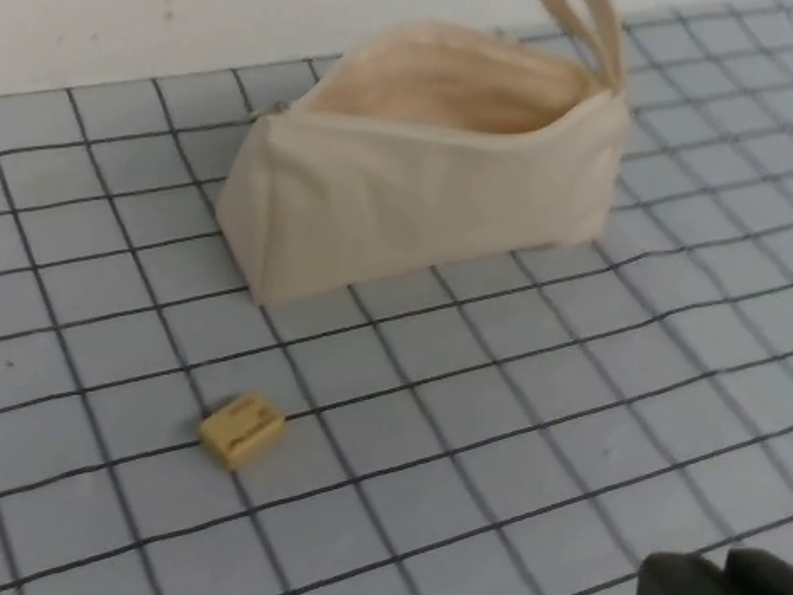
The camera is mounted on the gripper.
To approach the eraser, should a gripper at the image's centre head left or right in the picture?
left
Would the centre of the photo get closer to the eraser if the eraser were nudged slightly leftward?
no
